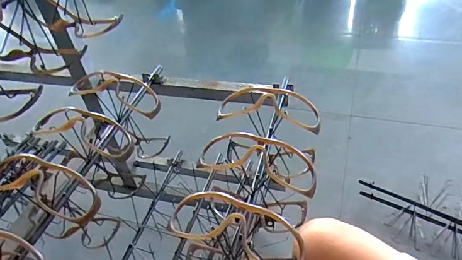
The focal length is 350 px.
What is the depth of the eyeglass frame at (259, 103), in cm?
45.8
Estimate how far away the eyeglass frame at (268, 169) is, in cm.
40.5
